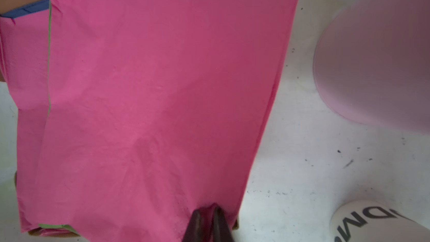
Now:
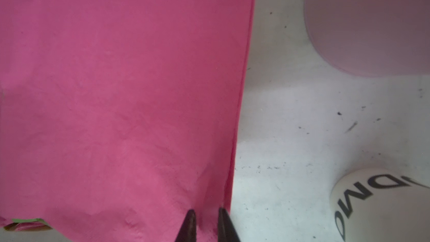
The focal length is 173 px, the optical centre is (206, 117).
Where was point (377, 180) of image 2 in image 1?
[370, 211]
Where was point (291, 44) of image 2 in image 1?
[302, 91]
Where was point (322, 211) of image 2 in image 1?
[322, 236]
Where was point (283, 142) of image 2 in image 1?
[291, 171]
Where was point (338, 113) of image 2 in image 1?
[338, 151]
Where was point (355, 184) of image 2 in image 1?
[352, 213]
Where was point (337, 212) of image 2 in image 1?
[336, 237]
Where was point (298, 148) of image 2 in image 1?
[304, 178]
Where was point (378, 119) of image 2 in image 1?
[371, 159]
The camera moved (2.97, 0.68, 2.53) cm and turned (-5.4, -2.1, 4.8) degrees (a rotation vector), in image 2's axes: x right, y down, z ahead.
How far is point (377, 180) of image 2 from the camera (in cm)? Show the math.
Match in image 1: (370, 211)
Lens distortion: small, but non-square pixels can throw off triangulation
Depth by eye ≈ 12.5 cm
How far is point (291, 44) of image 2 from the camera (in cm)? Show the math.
Match in image 1: (302, 91)
Lens distortion: small, but non-square pixels can throw off triangulation
Depth by eye ≈ 14.0 cm
